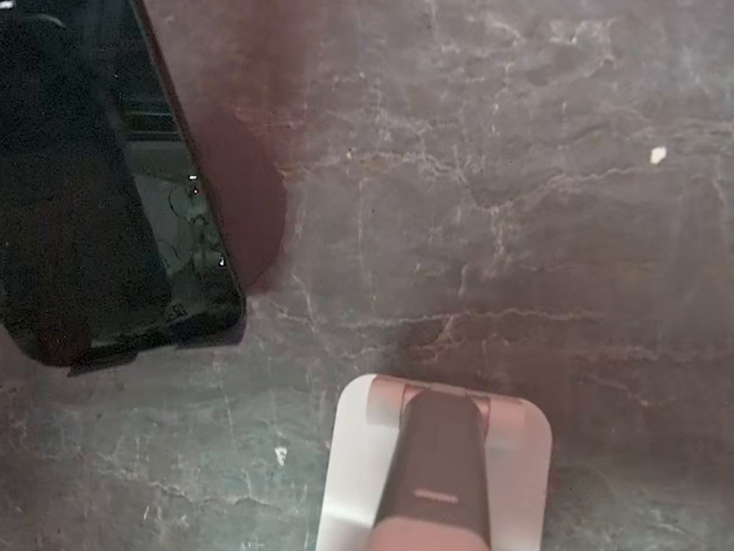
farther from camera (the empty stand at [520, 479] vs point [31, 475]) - point [31, 475]
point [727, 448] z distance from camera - 19.5 centimeters
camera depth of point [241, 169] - 23.1 centimeters
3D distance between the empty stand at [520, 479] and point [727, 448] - 8.6 centimeters
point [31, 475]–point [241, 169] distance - 13.1 centimeters
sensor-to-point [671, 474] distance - 19.5 centimeters
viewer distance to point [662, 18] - 22.9 centimeters
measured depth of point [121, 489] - 21.1 centimeters
